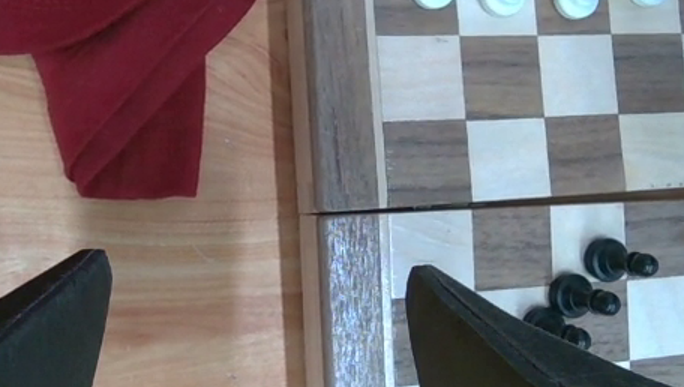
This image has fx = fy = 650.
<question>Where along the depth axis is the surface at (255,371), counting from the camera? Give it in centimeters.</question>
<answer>23.4 centimeters</answer>
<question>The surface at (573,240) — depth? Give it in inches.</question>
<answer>9.6 inches</answer>
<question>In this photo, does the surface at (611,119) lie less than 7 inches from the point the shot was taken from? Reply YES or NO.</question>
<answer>NO</answer>
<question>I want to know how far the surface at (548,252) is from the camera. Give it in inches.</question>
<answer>9.5 inches</answer>
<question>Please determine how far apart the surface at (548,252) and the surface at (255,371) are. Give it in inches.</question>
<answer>4.4 inches</answer>
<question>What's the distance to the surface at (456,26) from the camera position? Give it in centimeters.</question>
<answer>23.2 centimeters</answer>
